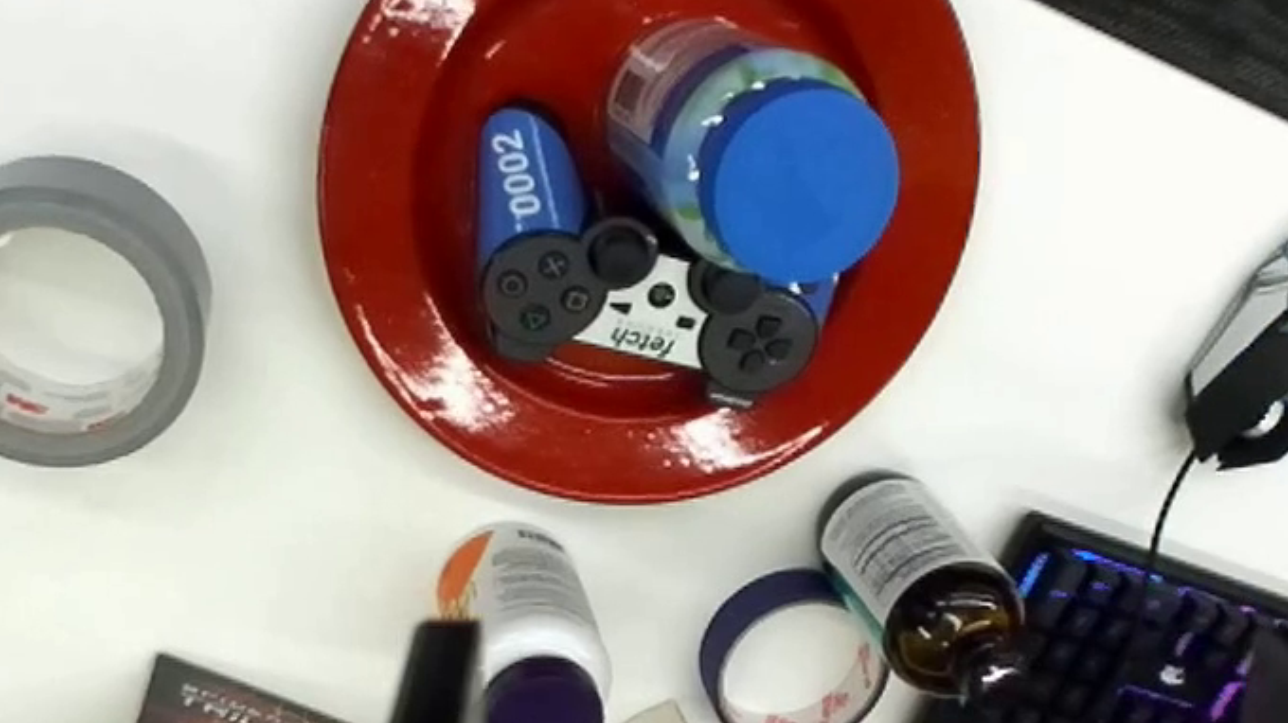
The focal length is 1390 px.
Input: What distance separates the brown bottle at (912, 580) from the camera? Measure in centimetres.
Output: 56 cm
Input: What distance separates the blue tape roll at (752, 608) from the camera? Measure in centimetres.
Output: 64 cm
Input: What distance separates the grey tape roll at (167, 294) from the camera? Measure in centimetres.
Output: 48 cm
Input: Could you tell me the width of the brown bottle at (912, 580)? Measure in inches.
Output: 2 in
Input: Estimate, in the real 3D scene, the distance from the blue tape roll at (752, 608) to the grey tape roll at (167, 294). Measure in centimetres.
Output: 29 cm
